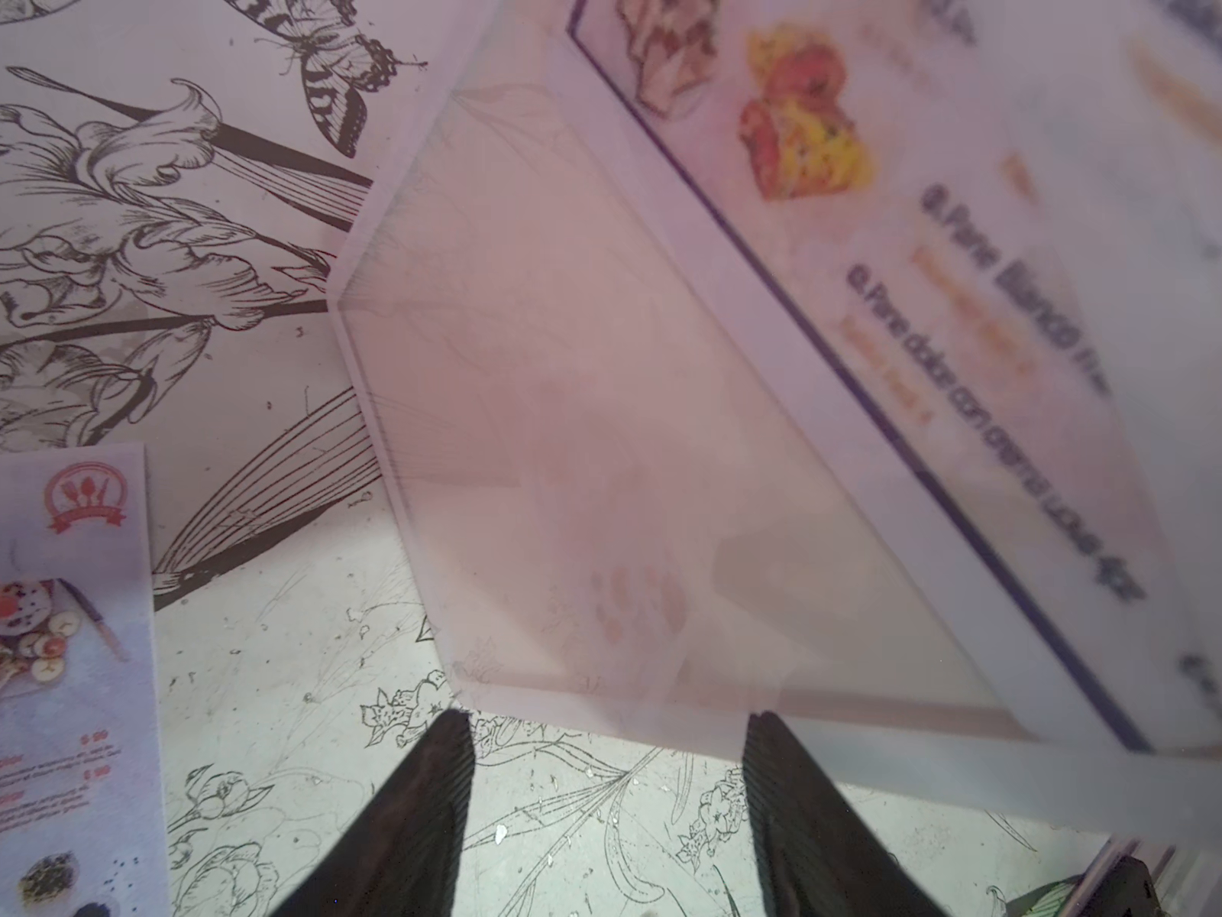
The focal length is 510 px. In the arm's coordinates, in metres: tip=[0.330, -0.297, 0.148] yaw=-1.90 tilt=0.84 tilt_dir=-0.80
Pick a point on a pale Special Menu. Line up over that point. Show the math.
Pale Special Menu: pixel (34, 797)
Where the gripper would land: (489, 672)
Offset right in the image ≈ -0.125 m
Offset up in the image ≈ -0.030 m
Image right, in the arm's axes = (cos(yaw), sin(yaw)) = (cos(-1.90), sin(-1.90)) = (-0.323, -0.946)
Image up, in the arm's axes = (-sin(yaw), cos(yaw)) = (0.946, -0.323)
Move = offset right · image right + offset up · image up = -0.125 · (-0.323, -0.946) + (-0.030) · (0.946, -0.323) = (0.012, 0.128) m
Target = tip + move = (0.330, -0.297) + (0.012, 0.128) = (0.342, -0.169) m
Length of the move = √(0.012² + 0.128²) = 0.129 m
Lined up before the move (within 0.02 m)? 0.129 ≥ 0.02, so no
